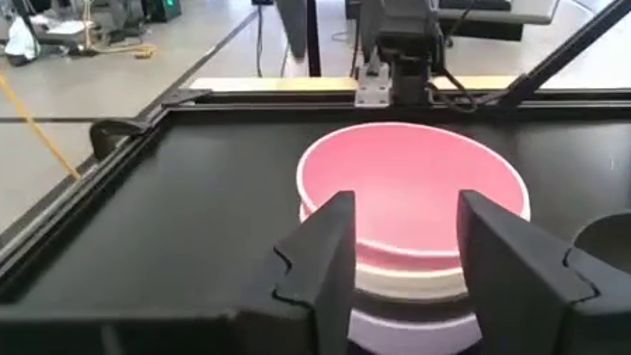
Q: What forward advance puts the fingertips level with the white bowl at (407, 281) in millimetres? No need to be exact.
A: 106
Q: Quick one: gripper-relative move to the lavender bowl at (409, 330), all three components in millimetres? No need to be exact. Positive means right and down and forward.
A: (13, 138, 108)
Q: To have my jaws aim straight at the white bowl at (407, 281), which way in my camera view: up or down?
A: down
